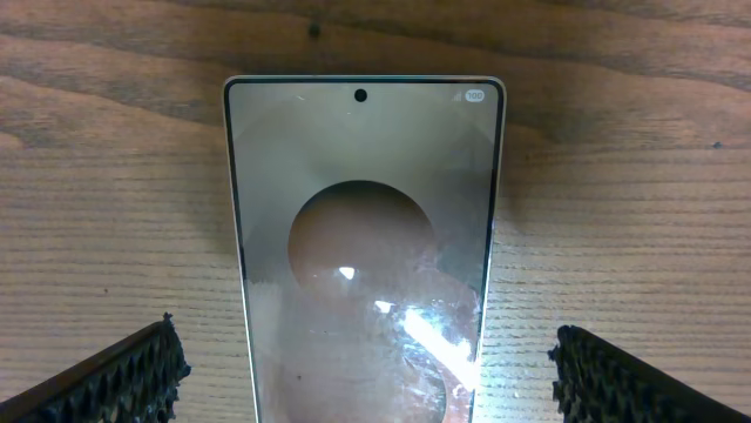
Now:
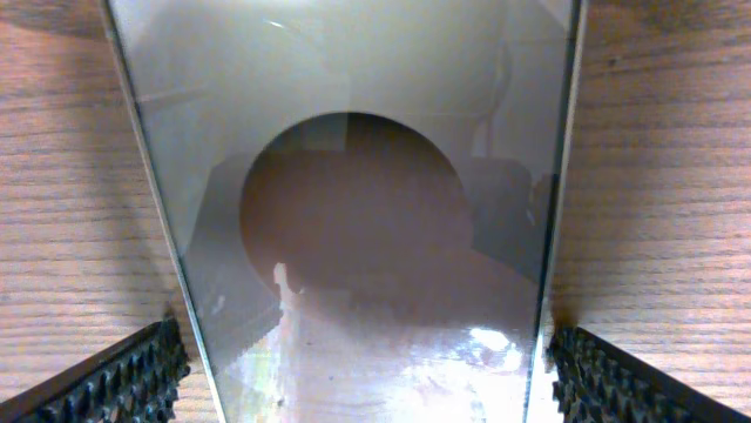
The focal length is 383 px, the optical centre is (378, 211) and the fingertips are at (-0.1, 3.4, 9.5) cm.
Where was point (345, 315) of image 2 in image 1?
[352, 312]
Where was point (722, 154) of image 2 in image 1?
[597, 217]
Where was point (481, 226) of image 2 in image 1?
[445, 255]
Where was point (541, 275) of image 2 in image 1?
[482, 288]
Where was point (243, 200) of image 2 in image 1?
[292, 229]
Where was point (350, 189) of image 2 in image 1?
[362, 227]
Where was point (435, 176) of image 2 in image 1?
[417, 221]
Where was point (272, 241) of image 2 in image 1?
[309, 259]
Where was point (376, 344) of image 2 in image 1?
[371, 334]
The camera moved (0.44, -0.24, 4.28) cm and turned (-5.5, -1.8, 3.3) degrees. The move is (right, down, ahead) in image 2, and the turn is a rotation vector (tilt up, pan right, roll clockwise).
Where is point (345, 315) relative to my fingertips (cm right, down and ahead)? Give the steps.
Match in image 1: (352, 312)
Lens distortion: small
Corrected for the turn = (352, 312) rotated by (5.5, 1.8, -3.3) degrees = (369, 274)
Shift in y = 274 - 315 = -41 px
Pixels from centre = 274 - 211 = 63 px
Depth = (focal length · move down - pixels from centre · move ahead) / shift = (383 · (-0.24) - 63 · 4.28) / (-41) = (-91.92 - 269.64) / (-41) = -361.56 / (-41) = 8.8 cm
Right of the camera = (x - centre x) · depth / focal length = (345 - 378) · 8.8 / 383 = -0.8 cm
Down from the camera = (y - centre y) · depth / focal length = (315 - 211) · 8.8 / 383 = 2.4 cm
Offset = (right, down, depth) - fingertips = (-0.8, 2.4, 8.8) - (-0.1, 3.4, 9.5) = (-0.7, -1.0, -0.7) cm
If I closed now, would that point be between the fingertips? maybe
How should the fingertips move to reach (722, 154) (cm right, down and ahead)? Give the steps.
Match in image 1: (597, 217)
Lens distortion: small
Corrected for the turn = (597, 217) rotated by (5.5, 1.8, -3.3) degrees = (613, 167)
Shift in x = 613 - 722 = -109 px
Pixels from centre = 613 - 378 = 235 px
Depth = (focal length · move right - pixels from centre · move ahead) / shift = (383 · 0.44 - 235 · 4.28) / (-109) = (168.52 - 1005.8) / (-109) = -837.28 / (-109) = 7.7 cm
Right of the camera = (x - centre x) · depth / focal length = (722 - 378) · 7.7 / 383 = 6.9 cm
Down from the camera = (y - centre y) · depth / focal length = (154 - 211) · 7.7 / 383 = -1.1 cm
Offset = (right, down, depth) - fingertips = (6.9, -1.1, 7.7) - (-0.1, 3.4, 9.5) = (7.0, -4.5, -1.8) cm
If I closed now, would that point be between the fingertips? no
